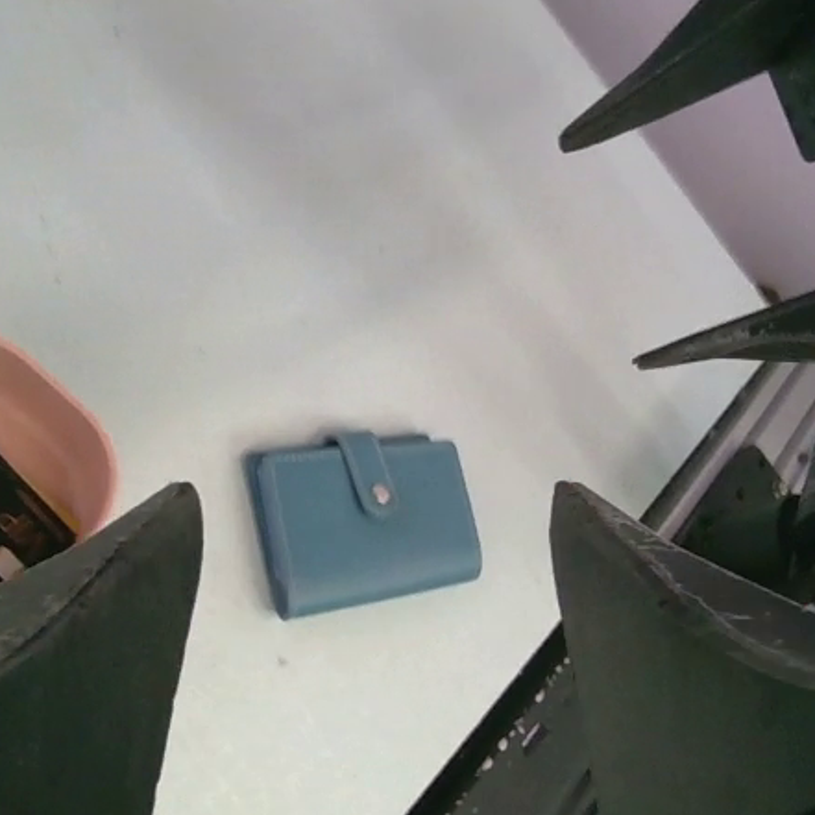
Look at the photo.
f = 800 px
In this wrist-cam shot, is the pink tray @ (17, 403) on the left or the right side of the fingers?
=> left
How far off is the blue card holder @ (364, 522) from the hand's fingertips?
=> 8.7 inches
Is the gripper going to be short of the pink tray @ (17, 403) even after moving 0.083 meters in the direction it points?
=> yep
